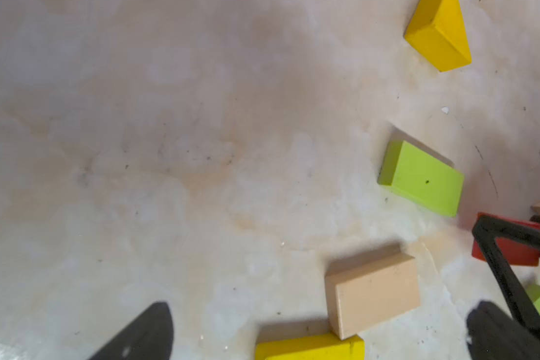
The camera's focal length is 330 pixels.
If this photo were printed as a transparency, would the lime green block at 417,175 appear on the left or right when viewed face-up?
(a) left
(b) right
b
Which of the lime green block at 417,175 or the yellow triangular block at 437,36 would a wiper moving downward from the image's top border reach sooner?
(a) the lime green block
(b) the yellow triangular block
b
